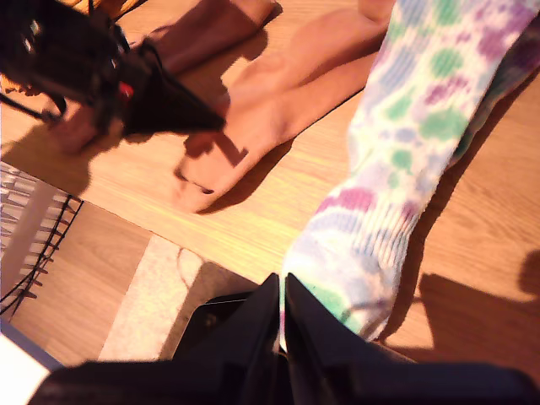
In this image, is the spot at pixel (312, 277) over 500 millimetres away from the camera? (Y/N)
N

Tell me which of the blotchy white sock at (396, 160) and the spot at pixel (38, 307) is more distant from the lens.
the spot at pixel (38, 307)

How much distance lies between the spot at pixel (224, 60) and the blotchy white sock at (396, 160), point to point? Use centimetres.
approx. 20.1 centimetres

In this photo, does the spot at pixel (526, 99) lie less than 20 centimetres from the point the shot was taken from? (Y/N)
N

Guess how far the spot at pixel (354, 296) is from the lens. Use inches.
approx. 8.5 inches

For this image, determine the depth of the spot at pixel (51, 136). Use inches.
approx. 15.7 inches

